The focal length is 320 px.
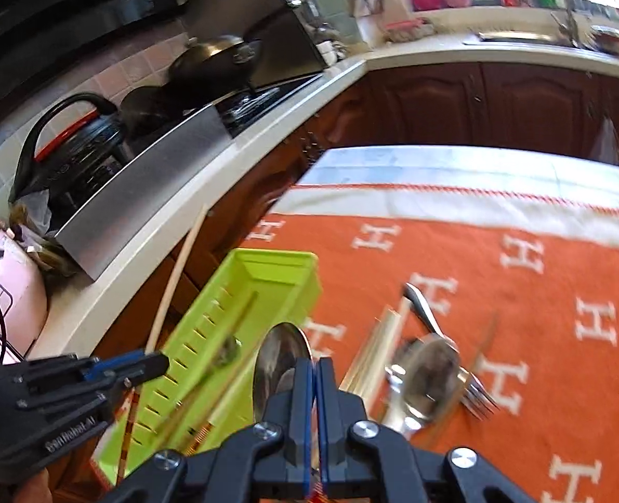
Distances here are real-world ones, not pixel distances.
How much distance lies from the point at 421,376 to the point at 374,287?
0.124 metres

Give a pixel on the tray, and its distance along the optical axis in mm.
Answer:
(279, 273), 365 mm

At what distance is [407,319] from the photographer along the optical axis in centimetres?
28.0

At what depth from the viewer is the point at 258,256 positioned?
1.207 ft

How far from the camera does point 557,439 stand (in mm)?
148

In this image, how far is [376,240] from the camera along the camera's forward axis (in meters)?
0.374

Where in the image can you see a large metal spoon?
(279, 371)

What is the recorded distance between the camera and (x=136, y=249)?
15.15 inches

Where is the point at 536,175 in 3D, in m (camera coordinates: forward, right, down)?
(0.366, 0.326, -0.119)

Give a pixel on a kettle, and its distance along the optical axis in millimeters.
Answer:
(71, 154), 425 millimeters

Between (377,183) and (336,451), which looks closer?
(336,451)

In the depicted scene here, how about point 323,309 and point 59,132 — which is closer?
point 323,309

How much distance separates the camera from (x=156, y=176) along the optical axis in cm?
44.5

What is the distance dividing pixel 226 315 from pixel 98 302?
0.558 feet

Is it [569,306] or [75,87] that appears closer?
[569,306]

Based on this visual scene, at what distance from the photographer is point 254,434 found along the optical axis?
0.073m

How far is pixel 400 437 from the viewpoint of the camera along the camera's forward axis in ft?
0.230

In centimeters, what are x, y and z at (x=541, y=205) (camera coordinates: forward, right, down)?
(31.8, 28.8, -6.5)

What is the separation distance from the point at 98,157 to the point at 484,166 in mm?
634

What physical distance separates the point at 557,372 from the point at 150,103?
1125mm
